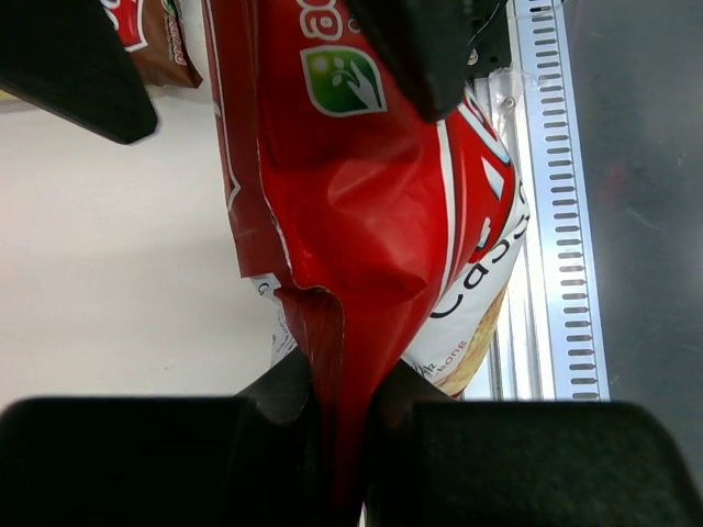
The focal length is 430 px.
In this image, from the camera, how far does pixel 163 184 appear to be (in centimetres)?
40.2

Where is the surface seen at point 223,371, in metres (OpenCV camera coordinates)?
(-0.112, 0.090, 0.370)

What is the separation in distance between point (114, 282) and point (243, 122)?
1.206 ft

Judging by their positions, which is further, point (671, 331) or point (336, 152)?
point (671, 331)

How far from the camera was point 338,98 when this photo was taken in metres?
0.082

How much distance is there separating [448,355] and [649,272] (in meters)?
0.263

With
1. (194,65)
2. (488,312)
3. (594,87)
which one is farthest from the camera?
(194,65)

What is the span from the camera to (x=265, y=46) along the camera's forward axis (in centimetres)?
8.1

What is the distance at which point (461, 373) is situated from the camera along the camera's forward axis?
0.189 metres

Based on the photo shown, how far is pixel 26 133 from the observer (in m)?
0.431

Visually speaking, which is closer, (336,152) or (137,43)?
(336,152)

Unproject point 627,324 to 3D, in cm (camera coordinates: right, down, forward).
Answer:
(21.4, 4.4, 33.1)

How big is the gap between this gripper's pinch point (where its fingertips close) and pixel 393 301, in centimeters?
7.3

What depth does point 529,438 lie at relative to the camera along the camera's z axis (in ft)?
0.106

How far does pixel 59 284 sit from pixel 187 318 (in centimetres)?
13.6

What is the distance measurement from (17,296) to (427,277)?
47.1 cm

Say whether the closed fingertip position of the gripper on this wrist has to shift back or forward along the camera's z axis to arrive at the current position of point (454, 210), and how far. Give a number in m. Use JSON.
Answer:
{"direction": "back", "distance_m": 0.060}

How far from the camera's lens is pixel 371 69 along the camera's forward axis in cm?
8.3

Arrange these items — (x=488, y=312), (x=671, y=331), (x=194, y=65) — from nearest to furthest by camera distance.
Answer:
1. (x=488, y=312)
2. (x=671, y=331)
3. (x=194, y=65)

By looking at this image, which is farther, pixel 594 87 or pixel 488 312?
pixel 594 87

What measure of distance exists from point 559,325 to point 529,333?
0.078 feet

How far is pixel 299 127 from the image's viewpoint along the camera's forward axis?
82 millimetres

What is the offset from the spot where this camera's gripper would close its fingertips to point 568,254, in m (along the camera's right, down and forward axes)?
(0.176, -0.030, 0.194)

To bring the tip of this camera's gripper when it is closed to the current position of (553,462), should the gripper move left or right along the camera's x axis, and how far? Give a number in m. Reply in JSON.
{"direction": "right", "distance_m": 0.017}

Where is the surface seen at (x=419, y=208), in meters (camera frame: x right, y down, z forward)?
(0.013, -0.012, 0.083)

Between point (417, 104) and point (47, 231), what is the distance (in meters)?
0.463

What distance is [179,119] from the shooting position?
40.9 centimetres
